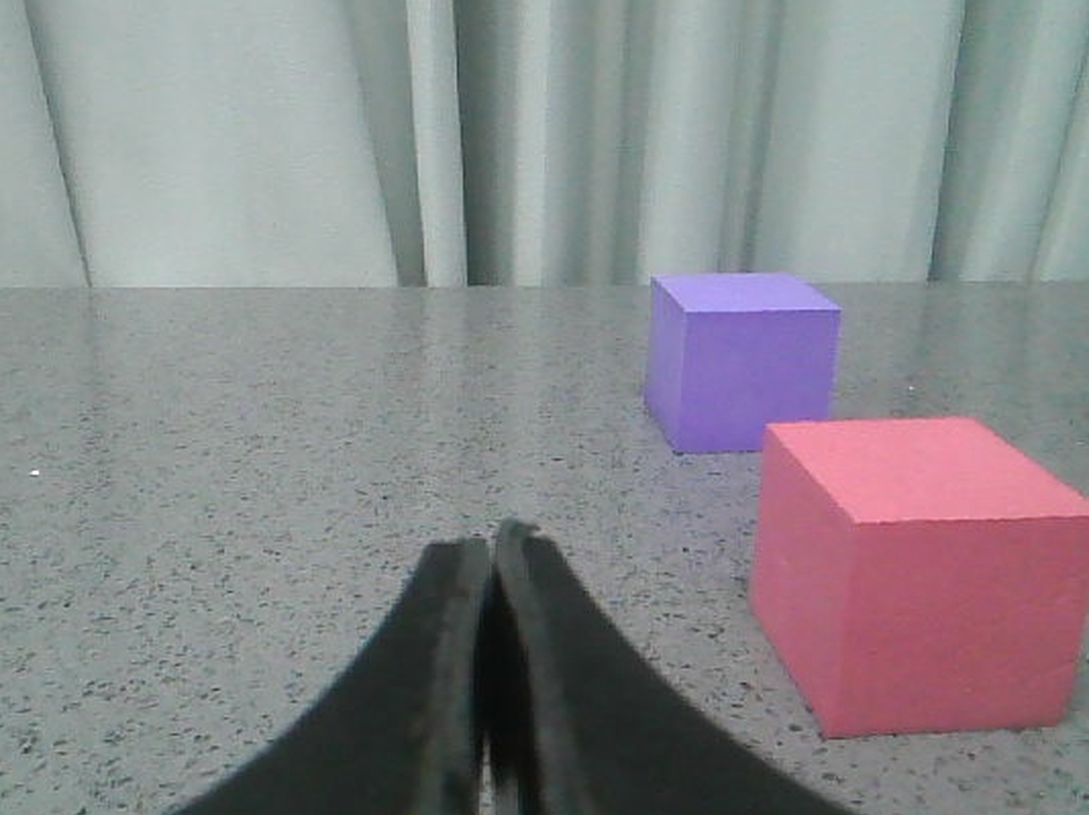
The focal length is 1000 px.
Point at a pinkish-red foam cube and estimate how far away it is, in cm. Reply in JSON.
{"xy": [926, 565], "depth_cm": 23.1}
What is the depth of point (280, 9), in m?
0.597
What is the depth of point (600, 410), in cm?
44.9
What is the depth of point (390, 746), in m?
0.072
